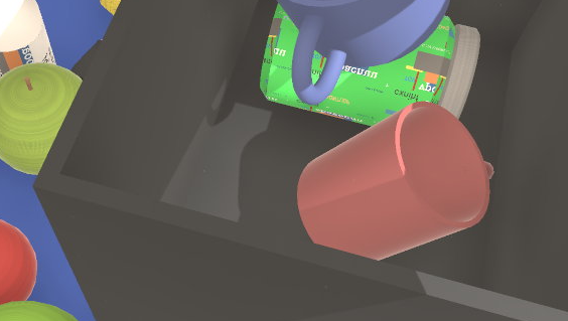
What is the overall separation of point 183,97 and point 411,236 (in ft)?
0.44

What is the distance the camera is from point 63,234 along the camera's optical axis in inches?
9.17

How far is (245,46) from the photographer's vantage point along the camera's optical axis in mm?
513

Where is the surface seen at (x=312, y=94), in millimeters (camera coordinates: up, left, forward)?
(33, -14, 363)

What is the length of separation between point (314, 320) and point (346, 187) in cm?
13.4

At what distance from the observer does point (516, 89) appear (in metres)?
0.49

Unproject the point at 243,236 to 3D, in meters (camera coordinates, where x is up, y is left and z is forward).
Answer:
(-0.022, 0.012, 0.203)

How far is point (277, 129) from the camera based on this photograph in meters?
0.48

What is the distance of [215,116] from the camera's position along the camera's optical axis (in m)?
0.47

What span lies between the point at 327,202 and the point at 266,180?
0.09 meters

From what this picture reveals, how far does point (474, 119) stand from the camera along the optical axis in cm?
49.9

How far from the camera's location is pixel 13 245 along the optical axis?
375mm

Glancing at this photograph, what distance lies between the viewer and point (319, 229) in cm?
38.6

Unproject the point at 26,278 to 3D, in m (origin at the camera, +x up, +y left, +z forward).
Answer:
(-0.064, 0.141, 0.378)

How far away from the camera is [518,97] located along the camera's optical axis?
1.567ft
